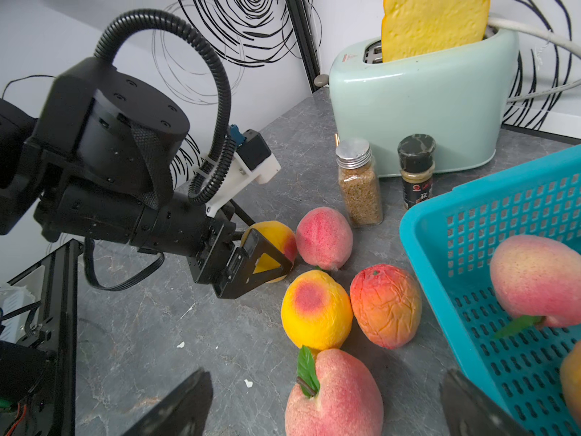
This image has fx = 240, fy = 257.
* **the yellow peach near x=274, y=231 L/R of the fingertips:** left
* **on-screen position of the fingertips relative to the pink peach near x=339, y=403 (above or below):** above
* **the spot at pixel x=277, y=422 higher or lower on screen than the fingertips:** lower
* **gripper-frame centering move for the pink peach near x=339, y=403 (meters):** 0.009 to the right; 0.105 down
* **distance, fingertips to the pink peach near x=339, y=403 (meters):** 0.112
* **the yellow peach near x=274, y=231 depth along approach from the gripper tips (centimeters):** 21.7
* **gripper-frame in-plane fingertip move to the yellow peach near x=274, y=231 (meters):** 0.072 to the left; 0.072 down
